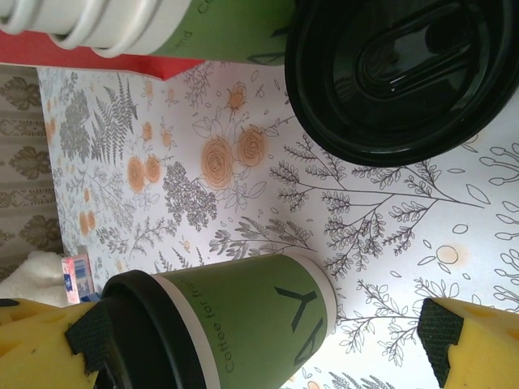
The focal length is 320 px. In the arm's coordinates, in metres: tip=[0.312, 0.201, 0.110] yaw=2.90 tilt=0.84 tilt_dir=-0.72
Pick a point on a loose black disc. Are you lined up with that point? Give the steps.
Loose black disc: pixel (397, 73)
Going straight down, the gripper lands at: (398, 249)
Error right in the picture ≈ 0.007 m
Error up in the picture ≈ 0.083 m
Picture right, in the arm's axes = (cos(yaw), sin(yaw)) = (cos(2.90), sin(2.90)) = (-0.971, 0.239)
Picture up, in the arm's axes = (-sin(yaw), cos(yaw)) = (-0.239, -0.971)
Move = error right × picture right + error up × picture up = 0.007 × (-0.971, 0.239) + 0.083 × (-0.239, -0.971) = (-0.027, -0.079) m
Goal = tip + move = (0.312, 0.201) + (-0.027, -0.079) = (0.285, 0.122) m
Length of the move = √((-0.027)² + (-0.079)²) = 0.083 m
Lined up (within 0.02 m)? 0.083 ≥ 0.02, so no
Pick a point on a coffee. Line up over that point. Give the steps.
Coffee: pixel (243, 320)
Going straight down, the gripper lands at: (398, 249)
Error right in the picture ≈ -0.033 m
Error up in the picture ≈ -0.021 m
Picture right, in the arm's axes = (cos(yaw), sin(yaw)) = (cos(2.90), sin(2.90)) = (-0.971, 0.239)
Picture up, in the arm's axes = (-sin(yaw), cos(yaw)) = (-0.239, -0.971)
Move = error right × picture right + error up × picture up = -0.033 × (-0.971, 0.239) + (-0.021) × (-0.239, -0.971) = (0.037, 0.013) m
Goal = tip + move = (0.312, 0.201) + (0.037, 0.013) = (0.349, 0.214) m
Length of the move = √(0.037² + 0.013²) = 0.039 m
Lined up already (within 0.02 m)? 0.039 ≥ 0.02, so no
